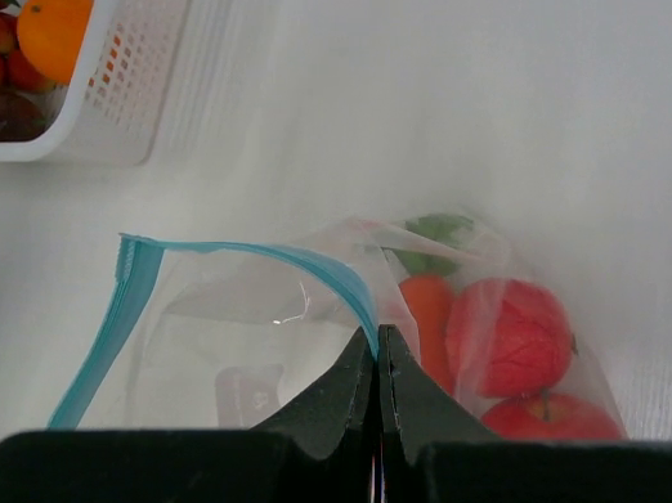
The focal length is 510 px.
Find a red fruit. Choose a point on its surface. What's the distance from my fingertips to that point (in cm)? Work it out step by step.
Where the fingertips would meet: at (377, 335), depth ~ 14.9 cm
Red fruit: at (523, 314), depth ~ 28.8 cm
Forward = object depth - fingertip depth = 28.8 - 14.9 = 13.9 cm
Right of the fingertips ~ 8.0 cm
Down from the fingertips ~ 0.7 cm
Distance = sqrt(forward**2 + right**2 + down**2) = sqrt(13.9**2 + 8.0**2 + 0.7**2) = 16.1 cm
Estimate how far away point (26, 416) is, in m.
0.414
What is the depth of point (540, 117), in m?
0.334
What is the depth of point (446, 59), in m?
0.365
